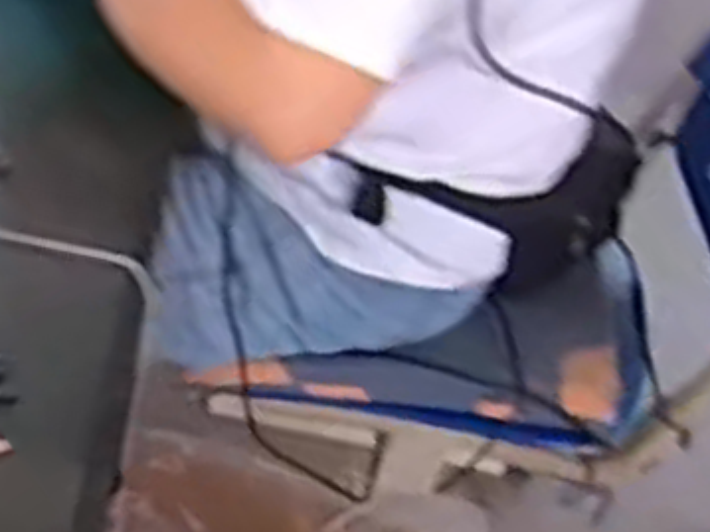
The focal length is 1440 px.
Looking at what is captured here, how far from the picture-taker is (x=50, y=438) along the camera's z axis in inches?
25.89

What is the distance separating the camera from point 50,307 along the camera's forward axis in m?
0.74

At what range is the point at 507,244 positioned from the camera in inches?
46.93

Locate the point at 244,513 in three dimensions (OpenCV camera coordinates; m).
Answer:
(-0.088, 0.197, 1.137)

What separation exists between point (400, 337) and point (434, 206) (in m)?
0.13

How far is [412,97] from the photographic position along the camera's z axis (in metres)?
1.07

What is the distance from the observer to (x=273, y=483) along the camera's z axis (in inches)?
44.85

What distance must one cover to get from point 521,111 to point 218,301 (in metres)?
0.27

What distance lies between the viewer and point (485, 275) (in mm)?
1210

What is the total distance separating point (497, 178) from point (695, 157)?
18.09 inches

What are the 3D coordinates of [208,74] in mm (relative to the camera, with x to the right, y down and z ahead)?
(-86, -112, 849)

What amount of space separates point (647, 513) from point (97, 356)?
115.5 cm

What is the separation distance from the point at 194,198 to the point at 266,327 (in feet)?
0.39

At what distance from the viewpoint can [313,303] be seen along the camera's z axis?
3.819 ft

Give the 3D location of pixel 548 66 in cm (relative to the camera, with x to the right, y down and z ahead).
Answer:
(13.9, -14.7, 112.4)

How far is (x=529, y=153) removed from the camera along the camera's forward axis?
113.5 centimetres

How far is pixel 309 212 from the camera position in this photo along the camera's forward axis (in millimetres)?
1146
